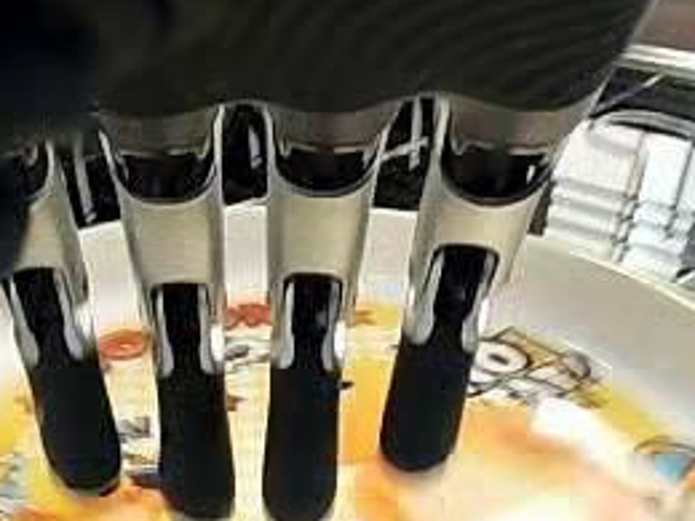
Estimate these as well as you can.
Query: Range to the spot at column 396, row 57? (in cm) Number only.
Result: 8.8
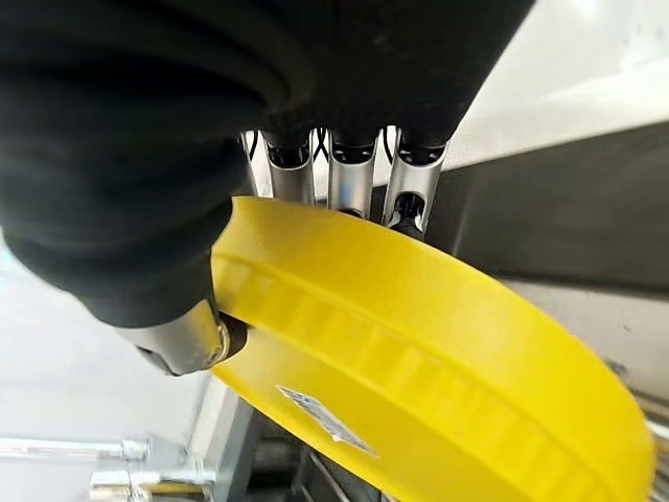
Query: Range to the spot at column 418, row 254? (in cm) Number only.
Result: 9.2
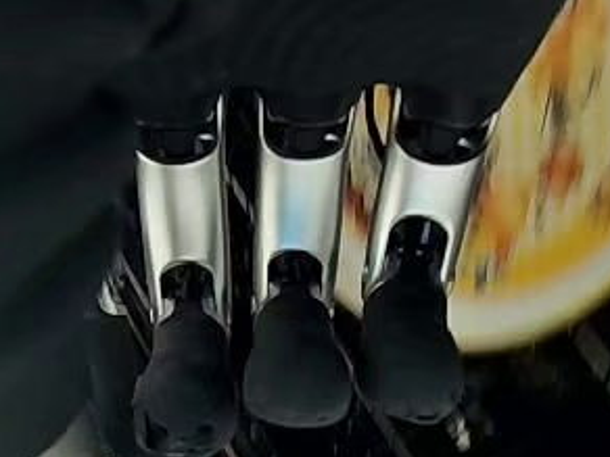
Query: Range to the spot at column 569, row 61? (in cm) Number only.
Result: 29.2
